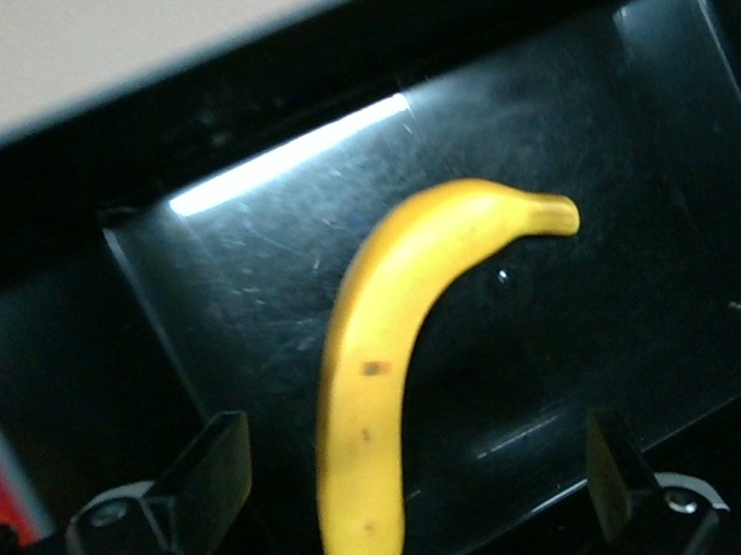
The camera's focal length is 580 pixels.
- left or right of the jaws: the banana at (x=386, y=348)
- Should be left.
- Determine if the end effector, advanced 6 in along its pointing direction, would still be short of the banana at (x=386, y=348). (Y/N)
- N.
